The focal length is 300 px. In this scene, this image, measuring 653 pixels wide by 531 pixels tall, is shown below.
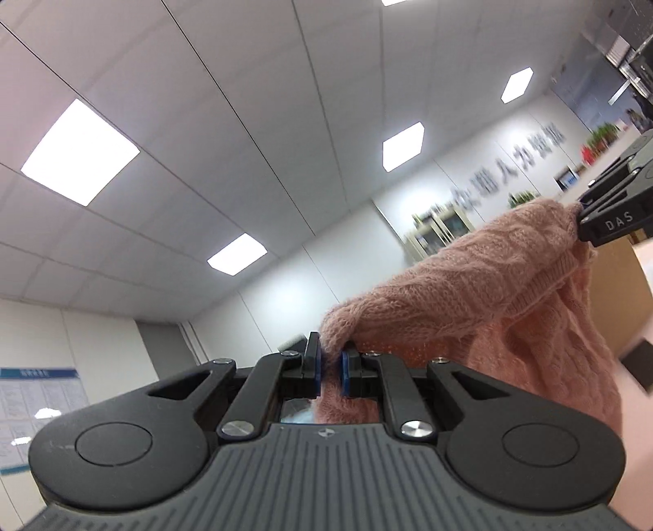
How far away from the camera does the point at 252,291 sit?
4.129m

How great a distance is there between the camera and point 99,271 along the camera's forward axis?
7.009 feet

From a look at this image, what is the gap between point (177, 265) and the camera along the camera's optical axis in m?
2.830

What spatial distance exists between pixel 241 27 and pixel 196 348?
4004 millimetres

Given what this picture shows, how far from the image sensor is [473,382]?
3.04 inches

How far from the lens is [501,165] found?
345.5 cm

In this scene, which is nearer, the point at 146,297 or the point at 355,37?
the point at 355,37

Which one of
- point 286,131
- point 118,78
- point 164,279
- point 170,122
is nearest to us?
point 118,78

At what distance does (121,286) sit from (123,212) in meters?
1.064

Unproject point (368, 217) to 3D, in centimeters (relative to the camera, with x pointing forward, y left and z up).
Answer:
(397.2, -53.0, 66.1)

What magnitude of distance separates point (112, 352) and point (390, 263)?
349.9 cm

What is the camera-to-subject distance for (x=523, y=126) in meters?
3.387

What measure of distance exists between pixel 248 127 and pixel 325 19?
90.7cm

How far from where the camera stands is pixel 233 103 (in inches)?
64.87

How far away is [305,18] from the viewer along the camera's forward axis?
1313mm

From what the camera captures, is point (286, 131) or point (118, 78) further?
point (286, 131)

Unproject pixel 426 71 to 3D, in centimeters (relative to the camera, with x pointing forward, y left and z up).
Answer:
(216.6, -86.2, 172.7)
